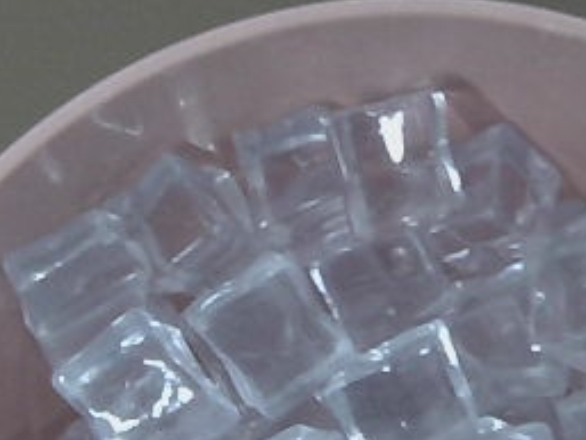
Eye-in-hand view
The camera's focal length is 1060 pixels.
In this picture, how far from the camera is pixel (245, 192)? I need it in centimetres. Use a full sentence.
Seen from the camera, pixel (245, 192) lies at a depth of 19.6 cm.
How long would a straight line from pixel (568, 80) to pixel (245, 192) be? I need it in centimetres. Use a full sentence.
The Euclidean distance from pixel (568, 80) to pixel (245, 192) measures 6.1 cm.
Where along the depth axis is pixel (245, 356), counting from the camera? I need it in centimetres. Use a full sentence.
In this image, the depth of pixel (245, 356) is roughly 19.7 cm.
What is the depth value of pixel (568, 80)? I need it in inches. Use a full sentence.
From the lens, pixel (568, 80) is about 7.1 in away.
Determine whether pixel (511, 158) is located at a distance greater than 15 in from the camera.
no
